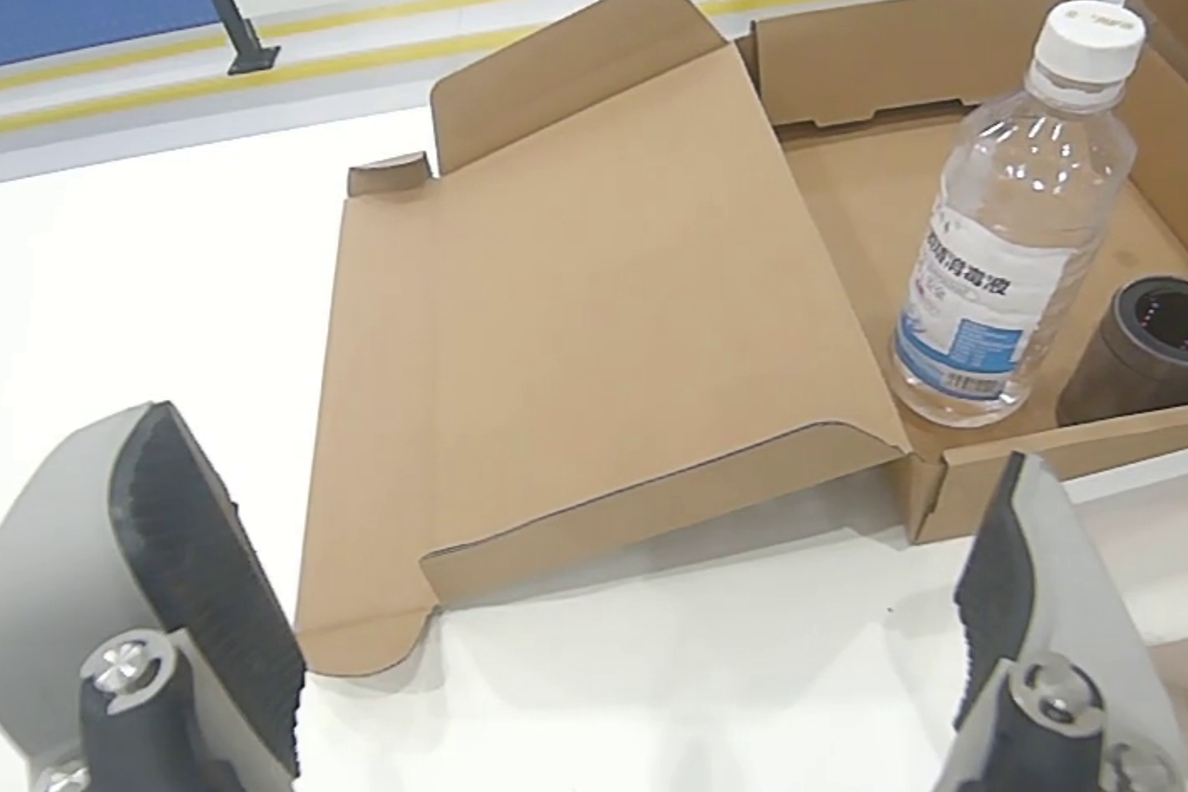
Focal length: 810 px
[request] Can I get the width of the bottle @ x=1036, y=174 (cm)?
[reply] 6.0 cm.
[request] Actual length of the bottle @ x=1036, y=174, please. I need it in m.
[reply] 0.181 m.
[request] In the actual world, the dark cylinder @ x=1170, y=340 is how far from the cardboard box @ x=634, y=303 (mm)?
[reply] 231 mm.
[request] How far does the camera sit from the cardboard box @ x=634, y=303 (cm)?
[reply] 39.1 cm.
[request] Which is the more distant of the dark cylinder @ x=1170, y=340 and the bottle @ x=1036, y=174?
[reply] The dark cylinder.
